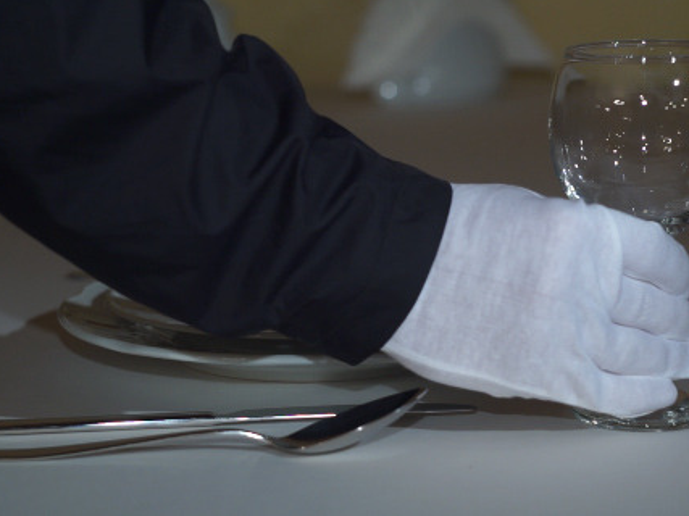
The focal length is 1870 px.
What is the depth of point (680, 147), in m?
0.781
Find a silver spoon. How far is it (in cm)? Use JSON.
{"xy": [288, 444], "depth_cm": 73.2}
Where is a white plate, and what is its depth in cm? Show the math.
Pixel: (200, 347)
Endpoints: (58, 312), (397, 373)
Span in the image = sqrt((397 - 58)^2 + (373 - 312)^2) = 344 px
Physical span ≈ 15.1 cm
Depth = focal length * physical span / span in the image = 1870 * 15.1 / 344 = 82.1 cm
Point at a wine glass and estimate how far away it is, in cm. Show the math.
Pixel: (646, 150)
Endpoints: (639, 41), (668, 428)
Span in the image = sqrt((668 - 639)^2 + (428 - 41)^2) = 388 px
Physical span ≈ 16.3 cm
Depth = focal length * physical span / span in the image = 1870 * 16.3 / 388 = 78.6 cm
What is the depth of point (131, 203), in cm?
76.4
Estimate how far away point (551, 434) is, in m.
0.754
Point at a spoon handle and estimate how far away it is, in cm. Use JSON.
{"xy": [104, 445], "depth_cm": 73.2}
